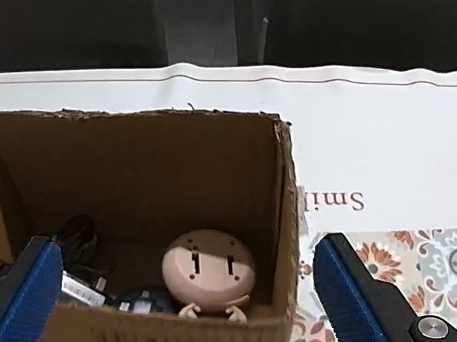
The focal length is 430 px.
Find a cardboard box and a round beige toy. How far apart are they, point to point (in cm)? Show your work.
Cardboard box: at (153, 175), depth ≈ 32.1 cm
Round beige toy: at (208, 267), depth ≈ 30.2 cm
Gap across the image ≈ 7.6 cm
Depth gap = 32.1 − 30.2 = 1.9 cm
Straight-line distance = √(gap across the image² + depth gap²) = √(7.6² + 1.9²) = 7.8 cm
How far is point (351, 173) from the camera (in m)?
0.428
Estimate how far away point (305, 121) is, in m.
0.505
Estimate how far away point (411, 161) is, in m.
0.431
